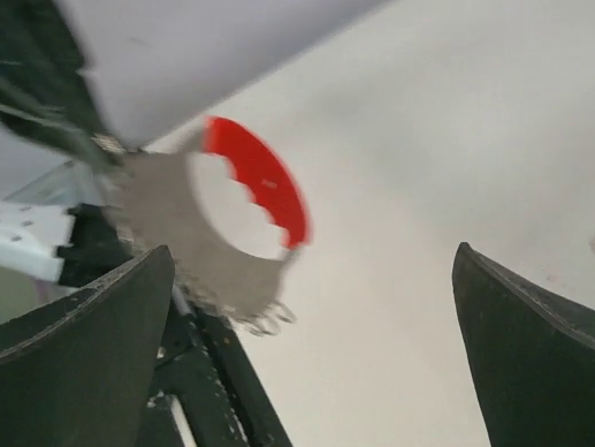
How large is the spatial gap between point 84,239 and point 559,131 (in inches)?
21.64

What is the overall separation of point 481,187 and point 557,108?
153 mm

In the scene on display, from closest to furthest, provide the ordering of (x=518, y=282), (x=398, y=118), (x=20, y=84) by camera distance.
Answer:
(x=518, y=282) < (x=20, y=84) < (x=398, y=118)

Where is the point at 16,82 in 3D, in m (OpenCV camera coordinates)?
(-0.122, -0.061, 0.216)

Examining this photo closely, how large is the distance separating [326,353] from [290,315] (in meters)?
0.06

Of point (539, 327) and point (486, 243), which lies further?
point (486, 243)

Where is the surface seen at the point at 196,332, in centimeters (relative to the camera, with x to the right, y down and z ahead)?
(-11.4, 12.3, 57.1)

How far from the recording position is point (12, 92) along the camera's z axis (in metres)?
0.22

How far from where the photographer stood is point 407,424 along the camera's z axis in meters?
0.46

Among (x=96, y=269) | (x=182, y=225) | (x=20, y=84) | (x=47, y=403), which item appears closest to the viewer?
(x=47, y=403)

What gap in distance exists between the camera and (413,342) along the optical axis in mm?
502

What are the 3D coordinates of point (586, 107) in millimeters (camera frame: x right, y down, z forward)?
(357, -143, 591)

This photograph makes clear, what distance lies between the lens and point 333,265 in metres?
0.57

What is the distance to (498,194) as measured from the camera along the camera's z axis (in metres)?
0.56

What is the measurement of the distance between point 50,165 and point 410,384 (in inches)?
24.93

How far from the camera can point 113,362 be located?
108 millimetres

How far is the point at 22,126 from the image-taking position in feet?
0.81

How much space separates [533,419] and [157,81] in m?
0.78

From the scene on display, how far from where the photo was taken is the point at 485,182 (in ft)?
1.89

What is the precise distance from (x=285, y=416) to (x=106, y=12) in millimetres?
566

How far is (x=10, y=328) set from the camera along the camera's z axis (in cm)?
9.0

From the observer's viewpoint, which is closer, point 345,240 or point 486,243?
point 486,243

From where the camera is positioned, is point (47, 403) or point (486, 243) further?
point (486, 243)
